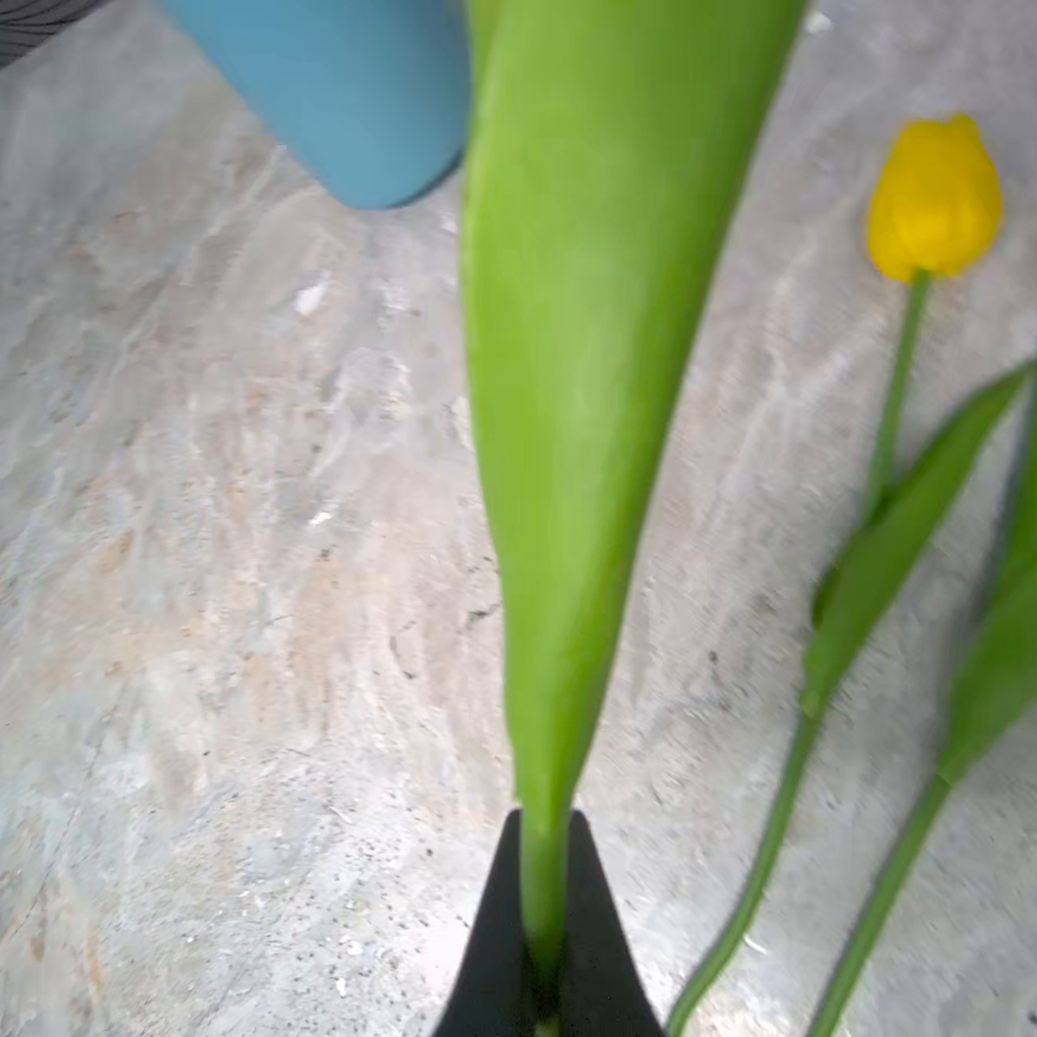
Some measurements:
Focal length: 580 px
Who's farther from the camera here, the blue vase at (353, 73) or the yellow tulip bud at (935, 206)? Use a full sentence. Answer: As for the blue vase at (353, 73) and the yellow tulip bud at (935, 206), the farther away is the blue vase.
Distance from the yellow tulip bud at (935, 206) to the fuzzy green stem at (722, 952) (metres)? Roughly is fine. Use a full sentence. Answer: From the fuzzy green stem at (722, 952) to the yellow tulip bud at (935, 206) it is 0.21m.
